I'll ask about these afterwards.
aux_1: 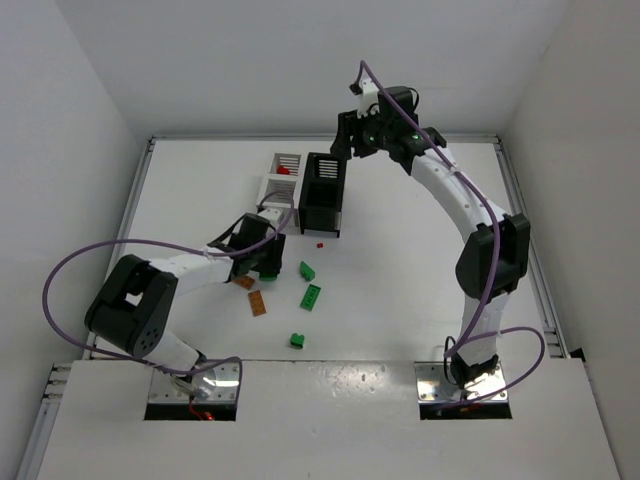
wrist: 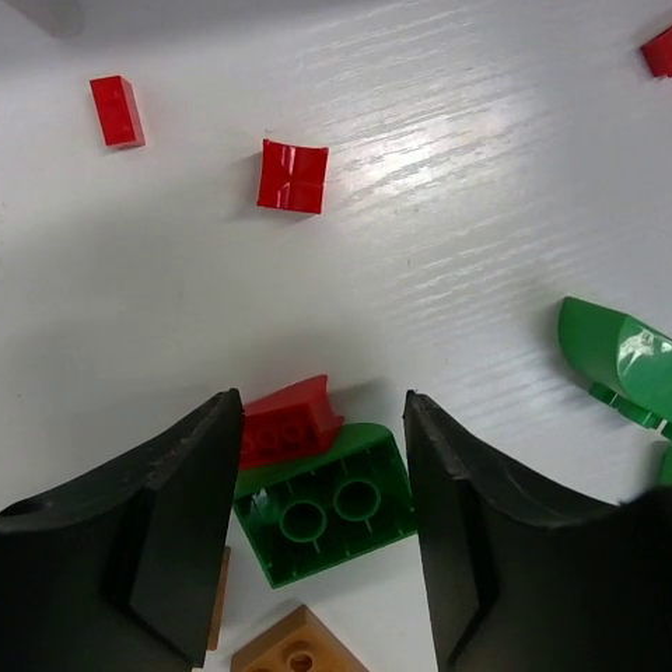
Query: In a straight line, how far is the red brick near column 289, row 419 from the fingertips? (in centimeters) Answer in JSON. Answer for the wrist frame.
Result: {"estimate_cm": 1}
